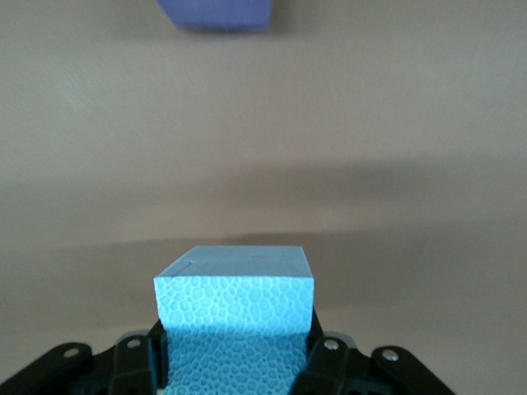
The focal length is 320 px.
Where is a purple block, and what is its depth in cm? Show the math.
Location: (218, 13)
Edges: (168, 16), (269, 16)
Size in the image = 269 - 168 = 101 px
Real size ≈ 5.8 cm
Distance = focal length · real size / size in the image = 320 · 5.8 / 101 = 18.4 cm
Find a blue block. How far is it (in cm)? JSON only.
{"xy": [235, 300], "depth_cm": 12.5}
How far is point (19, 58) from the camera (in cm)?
20.0
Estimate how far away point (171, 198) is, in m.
0.223
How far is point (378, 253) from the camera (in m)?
0.240
